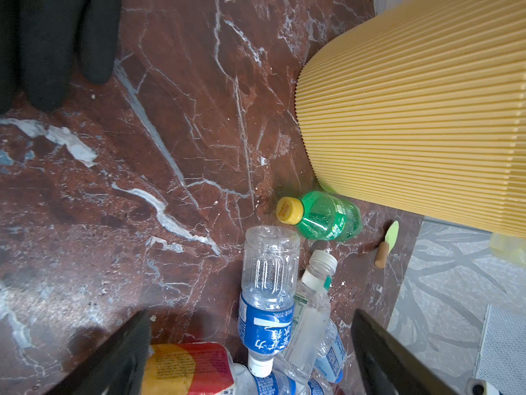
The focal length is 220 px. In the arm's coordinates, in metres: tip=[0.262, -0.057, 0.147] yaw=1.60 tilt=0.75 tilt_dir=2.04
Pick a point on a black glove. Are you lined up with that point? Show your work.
Black glove: pixel (19, 37)
Going straight down, the gripper lands at: (147, 236)
Offset right in the picture ≈ -0.063 m
Offset up in the picture ≈ 0.128 m
Picture right, in the arm's axes = (cos(yaw), sin(yaw)) = (cos(1.60), sin(1.60)) = (-0.029, 1.000)
Picture up, in the arm's axes = (-sin(yaw), cos(yaw)) = (-1.000, -0.029)
Move = offset right * picture right + offset up * picture up = -0.063 * (-0.029, 1.000) + 0.128 * (-1.000, -0.029) = (-0.126, -0.067) m
Target = tip + move = (0.262, -0.057) + (-0.126, -0.067) = (0.136, -0.124) m
Distance to move = sqrt((-0.126)^2 + (-0.067)^2) = 0.143 m
Lined up (within 0.02 m)? 0.143 >= 0.02, so no
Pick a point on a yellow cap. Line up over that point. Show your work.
Yellow cap: pixel (289, 211)
Going straight down, the gripper lands at: (147, 236)
Offset right in the picture ≈ 0.145 m
Offset up in the picture ≈ 0.006 m
Picture right, in the arm's axes = (cos(yaw), sin(yaw)) = (cos(1.60), sin(1.60)) = (-0.029, 1.000)
Picture up, in the arm's axes = (-sin(yaw), cos(yaw)) = (-1.000, -0.029)
Move = offset right * picture right + offset up * picture up = 0.145 * (-0.029, 1.000) + 0.006 * (-1.000, -0.029) = (-0.010, 0.145) m
Target = tip + move = (0.262, -0.057) + (-0.010, 0.145) = (0.252, 0.088) m
Distance to move = sqrt((-0.010)^2 + 0.145^2) = 0.145 m
Already lined up (within 0.02 m)? 0.145 >= 0.02, so no
